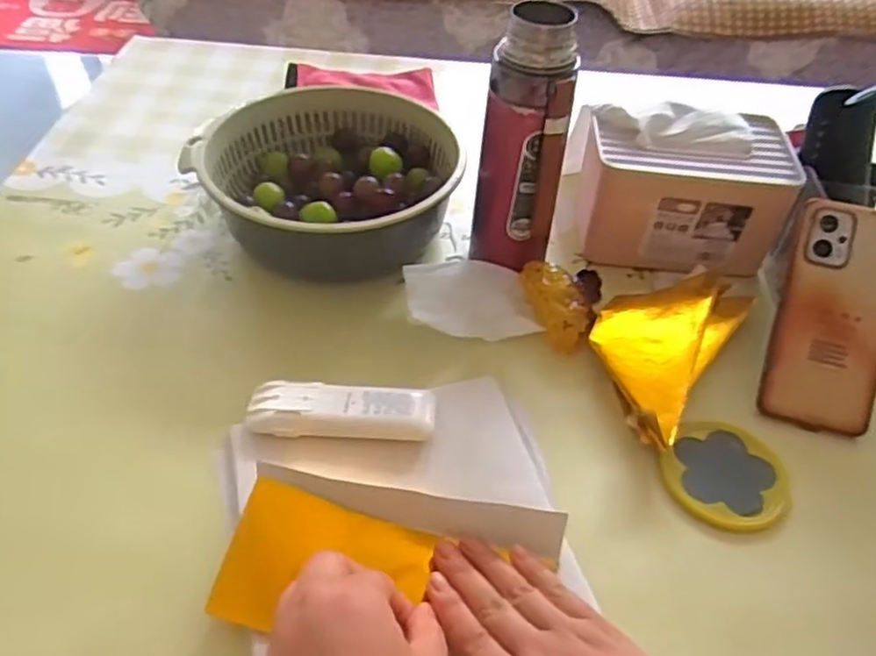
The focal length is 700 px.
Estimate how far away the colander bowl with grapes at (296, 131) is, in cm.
63.2
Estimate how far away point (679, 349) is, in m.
0.519
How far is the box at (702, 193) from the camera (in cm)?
61.8
